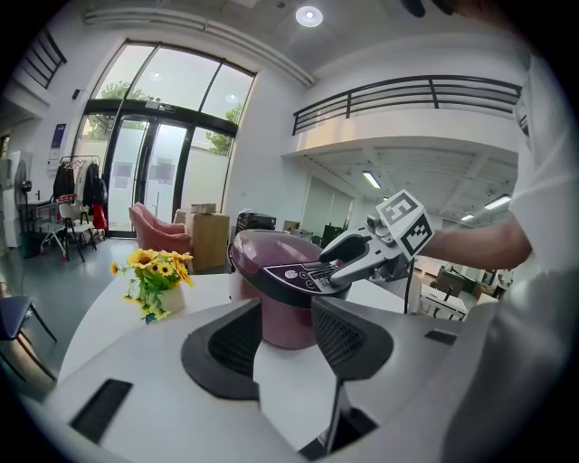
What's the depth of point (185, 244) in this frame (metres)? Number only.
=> 1.32
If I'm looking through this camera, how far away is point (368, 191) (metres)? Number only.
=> 5.10
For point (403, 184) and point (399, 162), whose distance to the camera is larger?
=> point (403, 184)
